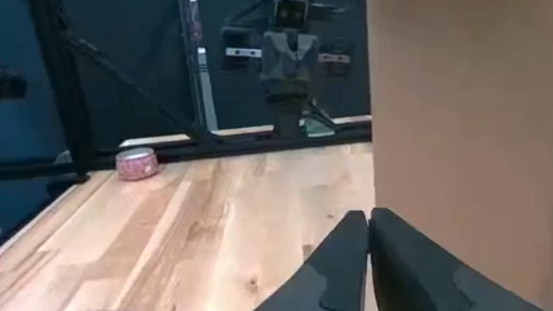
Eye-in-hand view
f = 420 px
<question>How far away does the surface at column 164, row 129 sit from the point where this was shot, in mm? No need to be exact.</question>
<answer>889 millimeters.</answer>
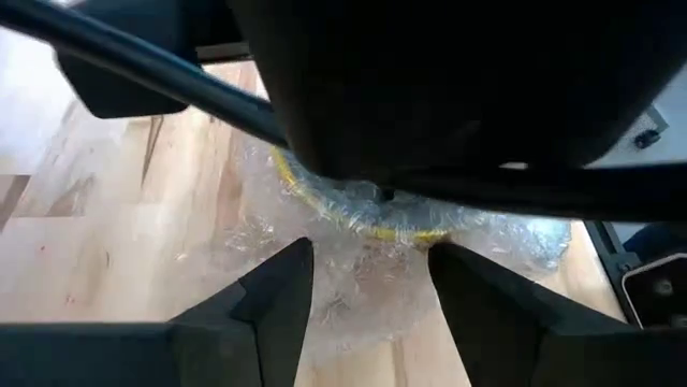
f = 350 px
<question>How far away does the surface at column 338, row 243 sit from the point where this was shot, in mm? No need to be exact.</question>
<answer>115 millimeters.</answer>
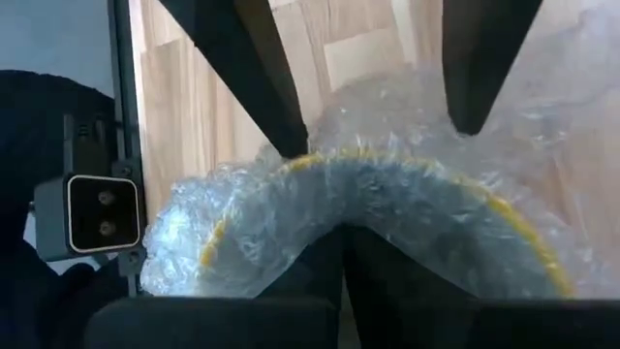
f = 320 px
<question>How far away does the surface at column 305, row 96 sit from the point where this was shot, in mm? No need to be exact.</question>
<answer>164 millimeters.</answer>
